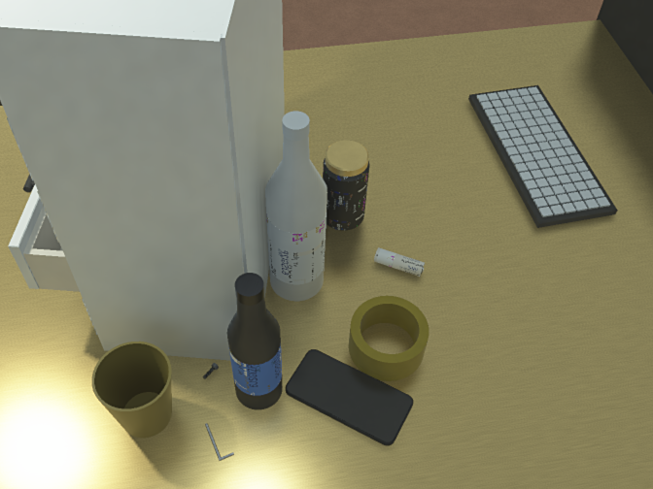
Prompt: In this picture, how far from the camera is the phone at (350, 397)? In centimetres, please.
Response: 92 centimetres, roughly.

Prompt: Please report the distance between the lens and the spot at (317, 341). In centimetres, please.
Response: The depth is 98 centimetres.

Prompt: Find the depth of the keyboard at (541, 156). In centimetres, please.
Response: The keyboard at (541, 156) sits about 119 centimetres away.

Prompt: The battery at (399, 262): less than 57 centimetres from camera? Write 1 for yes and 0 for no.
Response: 0

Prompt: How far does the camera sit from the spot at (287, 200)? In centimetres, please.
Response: Around 87 centimetres.

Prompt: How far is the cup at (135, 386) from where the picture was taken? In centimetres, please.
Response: Maybe 91 centimetres.

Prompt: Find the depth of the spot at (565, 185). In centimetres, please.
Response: It's 115 centimetres away.

